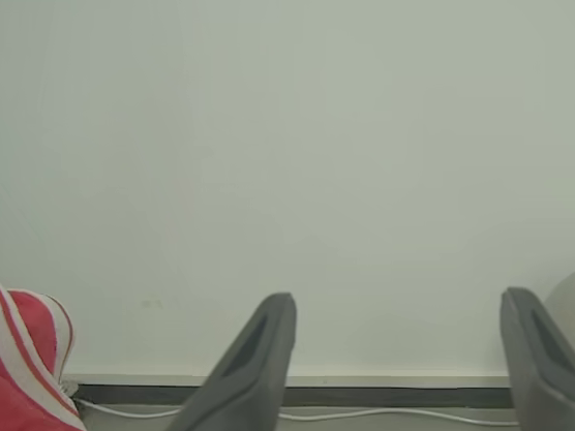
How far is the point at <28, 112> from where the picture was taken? ~73.0 cm
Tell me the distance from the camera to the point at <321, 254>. ~70.6 cm
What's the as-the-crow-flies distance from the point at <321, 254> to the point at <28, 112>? ~42.3 cm
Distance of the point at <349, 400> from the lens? ~80.0 cm
